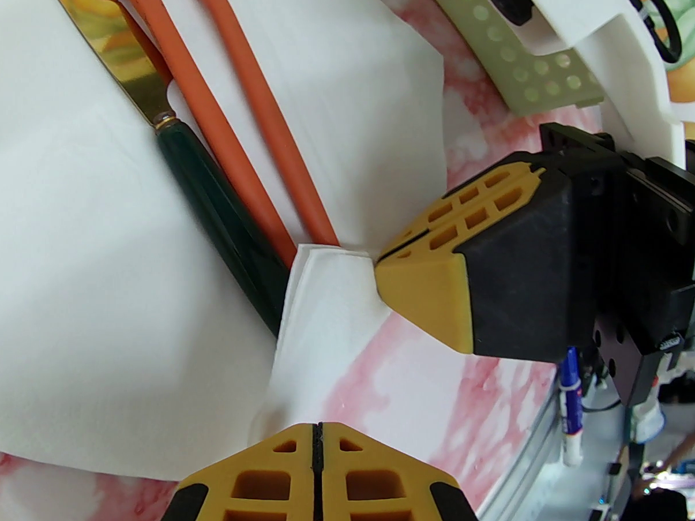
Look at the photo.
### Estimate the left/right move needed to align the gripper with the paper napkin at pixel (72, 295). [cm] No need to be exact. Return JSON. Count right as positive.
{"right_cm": -5}

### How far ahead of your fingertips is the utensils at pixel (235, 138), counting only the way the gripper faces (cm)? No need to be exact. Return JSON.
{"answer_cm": 5}

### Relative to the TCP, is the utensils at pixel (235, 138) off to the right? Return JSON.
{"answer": false}

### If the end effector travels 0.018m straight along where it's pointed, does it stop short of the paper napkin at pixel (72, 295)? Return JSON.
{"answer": false}

